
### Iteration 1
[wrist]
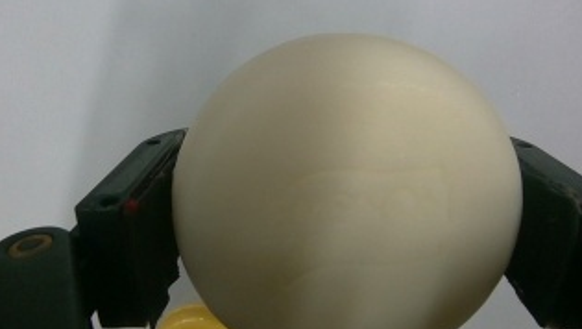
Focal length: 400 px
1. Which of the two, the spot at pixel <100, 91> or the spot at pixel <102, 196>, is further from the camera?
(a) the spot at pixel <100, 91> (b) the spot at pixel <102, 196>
(a)
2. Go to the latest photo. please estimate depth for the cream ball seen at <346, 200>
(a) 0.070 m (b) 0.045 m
(a)
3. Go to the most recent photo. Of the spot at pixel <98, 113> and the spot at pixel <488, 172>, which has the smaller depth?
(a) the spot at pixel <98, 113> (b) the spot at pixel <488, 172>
(b)

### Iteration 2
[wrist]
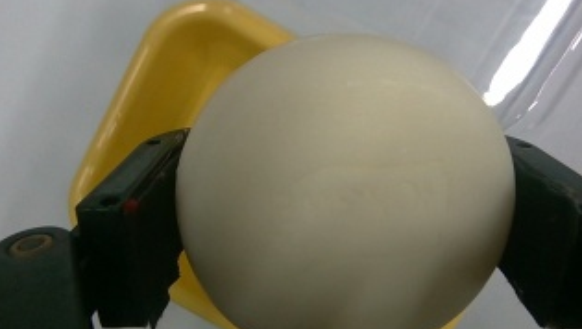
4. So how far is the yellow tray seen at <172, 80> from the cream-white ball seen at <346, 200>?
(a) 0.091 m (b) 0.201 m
(a)
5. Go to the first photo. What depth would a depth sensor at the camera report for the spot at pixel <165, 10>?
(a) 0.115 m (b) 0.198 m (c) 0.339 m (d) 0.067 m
(b)
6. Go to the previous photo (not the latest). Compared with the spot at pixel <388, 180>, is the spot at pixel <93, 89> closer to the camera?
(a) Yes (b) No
(b)
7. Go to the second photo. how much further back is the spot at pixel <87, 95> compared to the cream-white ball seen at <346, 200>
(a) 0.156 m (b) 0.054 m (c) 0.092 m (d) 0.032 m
(c)
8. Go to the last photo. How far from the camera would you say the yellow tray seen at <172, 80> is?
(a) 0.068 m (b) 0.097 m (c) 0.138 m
(c)
